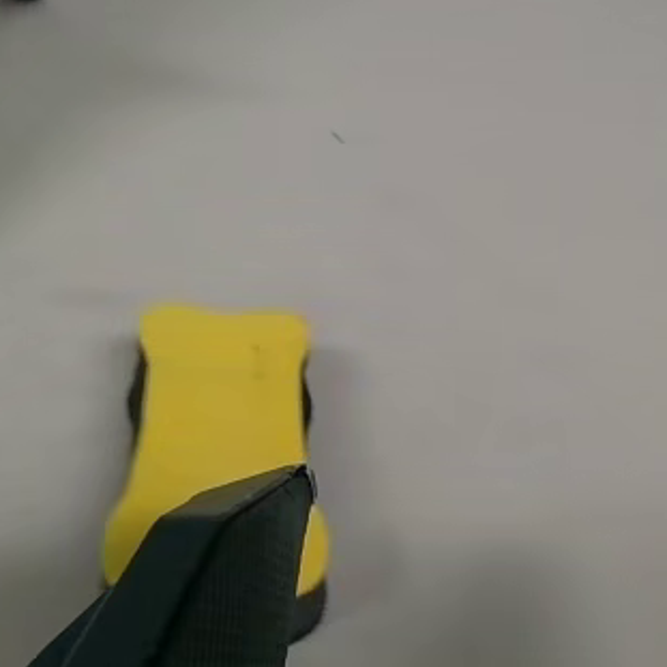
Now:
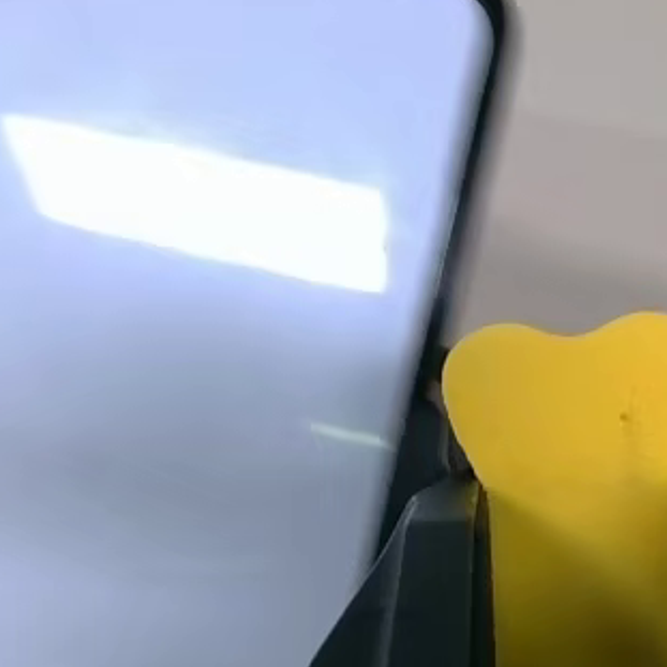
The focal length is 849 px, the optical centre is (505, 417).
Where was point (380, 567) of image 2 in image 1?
on the gripper
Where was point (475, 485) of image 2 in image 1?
on the gripper
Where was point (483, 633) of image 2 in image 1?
on the gripper
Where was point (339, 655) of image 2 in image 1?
on the gripper
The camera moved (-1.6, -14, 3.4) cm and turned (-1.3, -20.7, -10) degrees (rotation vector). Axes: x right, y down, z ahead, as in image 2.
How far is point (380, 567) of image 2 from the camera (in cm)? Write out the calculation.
In image 1: it moves with the camera, so can't triangulate
Depth ≈ 7.6 cm
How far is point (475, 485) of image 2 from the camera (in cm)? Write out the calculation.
In image 1: it moves with the camera, so can't triangulate
Depth ≈ 9.2 cm
